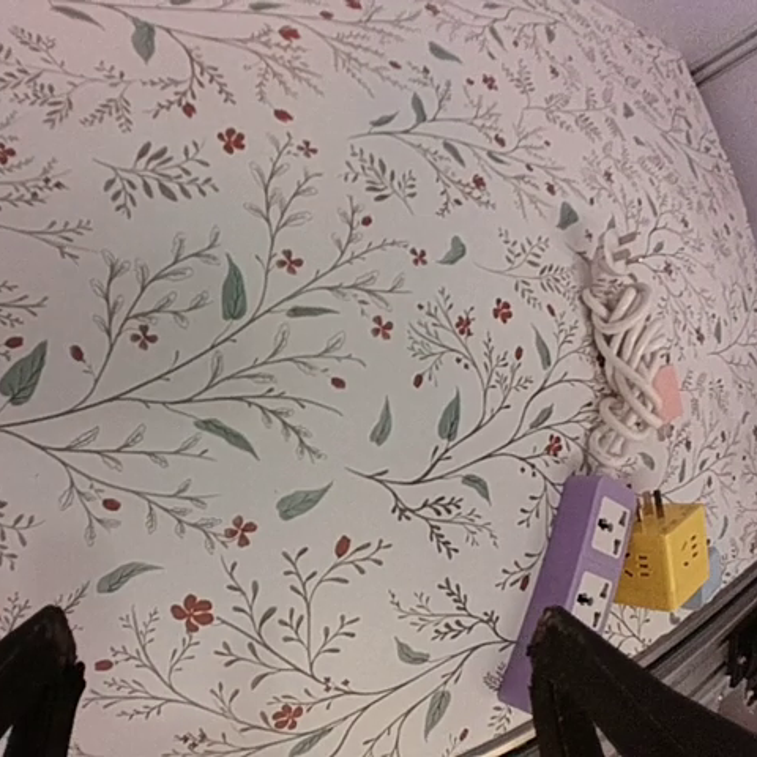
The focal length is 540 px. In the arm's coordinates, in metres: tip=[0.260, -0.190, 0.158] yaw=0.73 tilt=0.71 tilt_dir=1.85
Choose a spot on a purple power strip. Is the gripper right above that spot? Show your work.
Purple power strip: at (584, 559)
Spot straight below the gripper: (180, 543)
Offset right in the image: about 0.234 m
Offset up in the image: about -0.022 m
Image right, in the arm's axes = (cos(yaw), sin(yaw)) = (cos(0.73), sin(0.73)) = (0.745, 0.667)
Image up, in the arm's axes = (-sin(yaw), cos(yaw)) = (-0.667, 0.745)
Move = offset right * image right + offset up * image up = 0.234 * (0.745, 0.667) + (-0.022) * (-0.667, 0.745) = (0.189, 0.140) m
New position = tip + move = (0.260, -0.190) + (0.189, 0.140) = (0.449, -0.050) m
Distance to move = sqrt(0.189^2 + 0.140^2) = 0.235 m
Lined up (within 0.02 m)? 0.235 >= 0.02, so no
